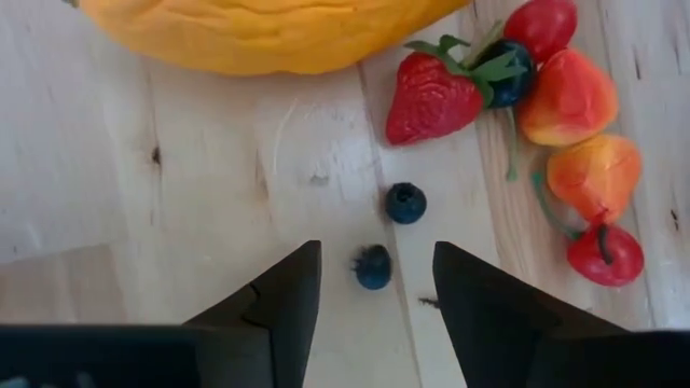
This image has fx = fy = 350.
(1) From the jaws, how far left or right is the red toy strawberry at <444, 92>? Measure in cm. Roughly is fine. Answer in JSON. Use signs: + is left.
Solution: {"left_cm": -2}
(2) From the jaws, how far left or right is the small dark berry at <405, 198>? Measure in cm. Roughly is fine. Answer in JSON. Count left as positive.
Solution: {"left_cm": -1}
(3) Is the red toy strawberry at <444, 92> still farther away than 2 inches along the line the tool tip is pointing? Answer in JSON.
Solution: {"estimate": false}
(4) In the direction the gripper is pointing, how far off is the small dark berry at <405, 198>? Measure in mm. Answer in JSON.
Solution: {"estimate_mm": 23}
